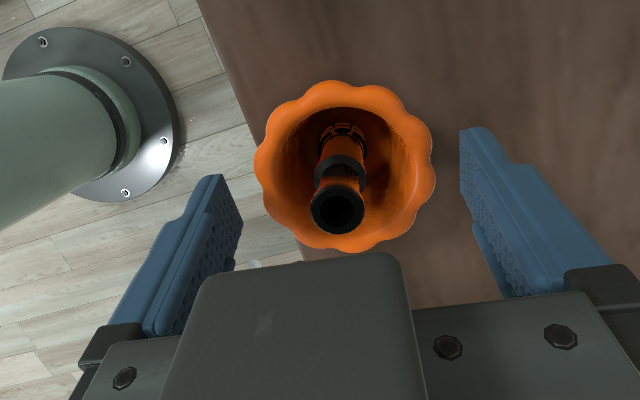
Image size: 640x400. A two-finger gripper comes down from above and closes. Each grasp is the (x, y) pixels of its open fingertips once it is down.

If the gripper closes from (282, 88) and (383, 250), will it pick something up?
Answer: Yes

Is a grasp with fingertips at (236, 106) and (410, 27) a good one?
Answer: No

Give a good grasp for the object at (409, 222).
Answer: [[299, 80], [383, 252]]

